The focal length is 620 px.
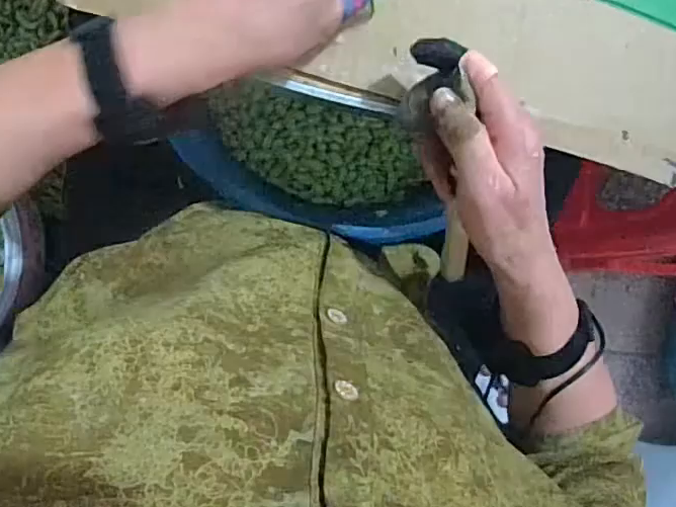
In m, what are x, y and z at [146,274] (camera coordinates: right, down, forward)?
(-0.129, 0.017, 0.412)

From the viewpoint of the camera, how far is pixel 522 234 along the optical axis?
329 millimetres

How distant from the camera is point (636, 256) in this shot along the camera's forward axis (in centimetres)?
110.3

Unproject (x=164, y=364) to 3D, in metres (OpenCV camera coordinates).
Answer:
(-0.070, 0.048, 0.251)

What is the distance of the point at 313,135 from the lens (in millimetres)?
604

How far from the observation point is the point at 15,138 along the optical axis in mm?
270

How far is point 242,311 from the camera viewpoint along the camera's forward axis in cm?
31.9

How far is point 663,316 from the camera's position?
1.19 meters

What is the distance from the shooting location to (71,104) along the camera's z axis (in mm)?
274

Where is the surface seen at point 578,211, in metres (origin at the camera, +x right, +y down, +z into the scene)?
(0.446, -0.056, 1.095)

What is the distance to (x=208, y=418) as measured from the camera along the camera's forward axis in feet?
0.77

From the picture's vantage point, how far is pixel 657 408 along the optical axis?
1.16 m
